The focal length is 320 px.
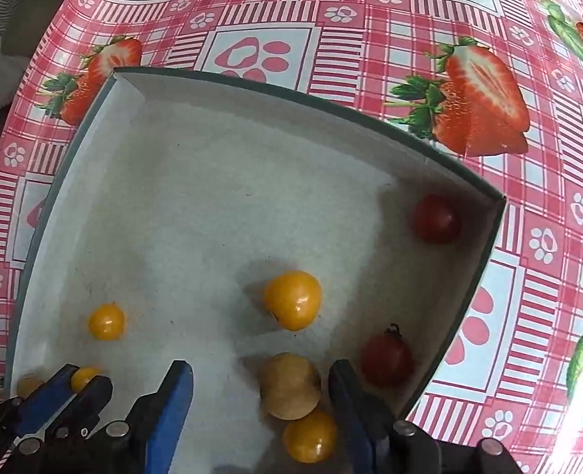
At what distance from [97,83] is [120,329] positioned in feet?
0.627

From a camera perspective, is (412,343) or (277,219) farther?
(277,219)

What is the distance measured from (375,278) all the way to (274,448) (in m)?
0.096

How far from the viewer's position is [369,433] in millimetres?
71

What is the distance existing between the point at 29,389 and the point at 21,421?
6.1 centimetres

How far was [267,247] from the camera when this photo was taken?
5.79 inches

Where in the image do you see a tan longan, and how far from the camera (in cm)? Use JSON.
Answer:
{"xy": [289, 386], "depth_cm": 11.3}

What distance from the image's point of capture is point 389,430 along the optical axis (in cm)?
7.3

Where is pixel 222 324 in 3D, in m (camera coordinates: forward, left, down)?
(0.145, 0.033, 0.042)

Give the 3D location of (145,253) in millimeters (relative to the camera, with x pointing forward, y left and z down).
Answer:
(160, 80, 7)

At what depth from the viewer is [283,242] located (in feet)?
0.479

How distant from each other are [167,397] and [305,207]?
0.100 m

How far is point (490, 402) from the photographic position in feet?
0.388

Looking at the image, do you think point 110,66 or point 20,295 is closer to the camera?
point 20,295

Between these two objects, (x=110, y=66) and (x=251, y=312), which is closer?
(x=251, y=312)

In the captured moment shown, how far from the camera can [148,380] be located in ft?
0.485

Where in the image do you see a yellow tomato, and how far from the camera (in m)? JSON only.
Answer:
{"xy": [309, 436], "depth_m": 0.111}

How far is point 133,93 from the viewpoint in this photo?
0.169 metres

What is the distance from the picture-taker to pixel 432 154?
0.109 meters
